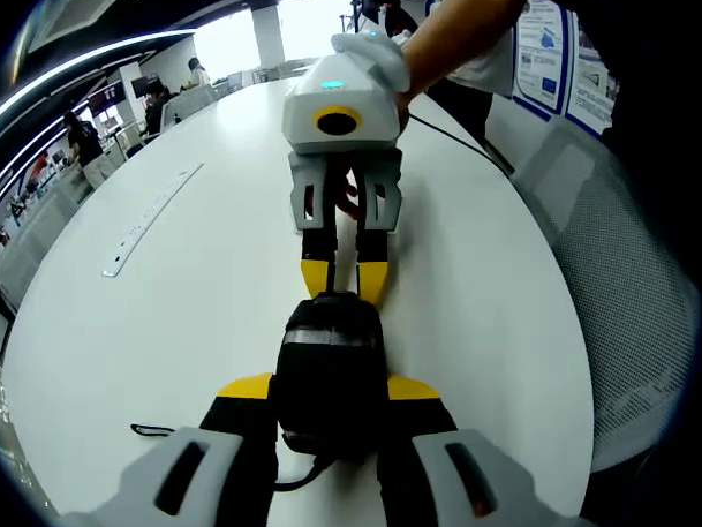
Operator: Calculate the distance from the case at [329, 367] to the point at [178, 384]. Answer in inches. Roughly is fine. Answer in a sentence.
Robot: From the case at [329, 367] to the point at [178, 384] it is 6 inches.
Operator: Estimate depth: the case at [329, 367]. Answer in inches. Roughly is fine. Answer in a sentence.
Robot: The case at [329, 367] sits 3 inches from the camera.
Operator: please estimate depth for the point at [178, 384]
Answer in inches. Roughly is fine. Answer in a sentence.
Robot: The z-distance from the camera to the point at [178, 384] is 6 inches.
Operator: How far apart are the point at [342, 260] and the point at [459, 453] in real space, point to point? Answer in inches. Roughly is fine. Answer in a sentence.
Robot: Between the point at [342, 260] and the point at [459, 453], the distance is 8 inches.
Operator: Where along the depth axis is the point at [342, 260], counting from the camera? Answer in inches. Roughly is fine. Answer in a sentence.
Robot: From the look of it, the point at [342, 260] is 9 inches from the camera.
